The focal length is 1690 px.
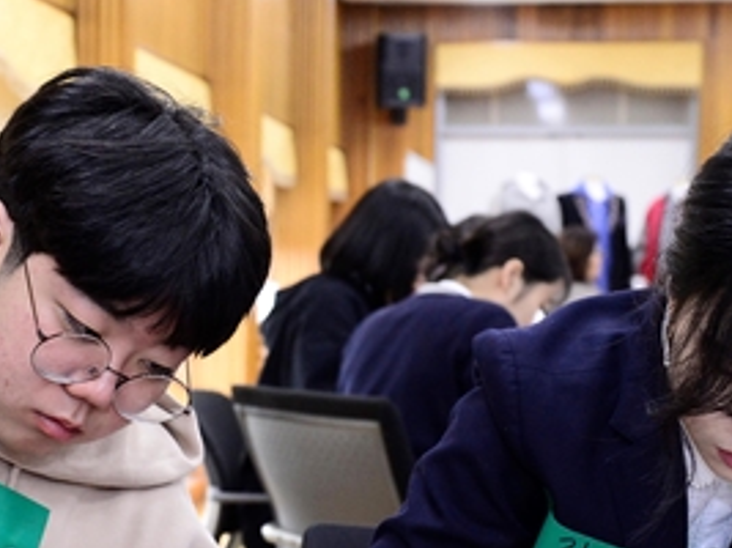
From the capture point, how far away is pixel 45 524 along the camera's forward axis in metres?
1.68

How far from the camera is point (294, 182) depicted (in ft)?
32.0

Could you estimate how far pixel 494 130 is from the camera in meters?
11.8

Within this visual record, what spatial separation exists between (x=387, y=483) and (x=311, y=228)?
21.6ft

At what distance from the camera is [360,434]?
3230 millimetres

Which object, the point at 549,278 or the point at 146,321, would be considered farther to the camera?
the point at 549,278

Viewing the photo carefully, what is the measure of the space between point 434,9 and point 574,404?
10.2 m

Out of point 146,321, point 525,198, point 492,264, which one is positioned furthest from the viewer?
point 525,198

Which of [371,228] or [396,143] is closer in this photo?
[371,228]

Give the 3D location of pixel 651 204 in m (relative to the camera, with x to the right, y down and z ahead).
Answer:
(1.85, -0.45, 11.40)

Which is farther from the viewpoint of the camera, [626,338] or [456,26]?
[456,26]

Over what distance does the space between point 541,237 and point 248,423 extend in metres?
1.39

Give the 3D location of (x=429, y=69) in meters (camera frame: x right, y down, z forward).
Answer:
(0.42, -1.38, 11.73)

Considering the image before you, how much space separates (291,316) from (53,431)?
3.14 m

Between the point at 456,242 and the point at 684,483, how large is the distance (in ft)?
9.77

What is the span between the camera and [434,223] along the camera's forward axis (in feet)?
15.6

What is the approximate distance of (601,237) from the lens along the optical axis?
11019 mm

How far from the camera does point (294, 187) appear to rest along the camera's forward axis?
9.79m

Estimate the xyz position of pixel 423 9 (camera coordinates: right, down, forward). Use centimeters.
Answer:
(38, -179, 1174)

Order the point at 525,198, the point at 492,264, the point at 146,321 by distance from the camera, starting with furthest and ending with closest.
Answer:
the point at 525,198 > the point at 492,264 > the point at 146,321

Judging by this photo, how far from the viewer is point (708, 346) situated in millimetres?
1586

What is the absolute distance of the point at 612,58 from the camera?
1166 centimetres

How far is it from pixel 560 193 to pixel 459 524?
385 inches
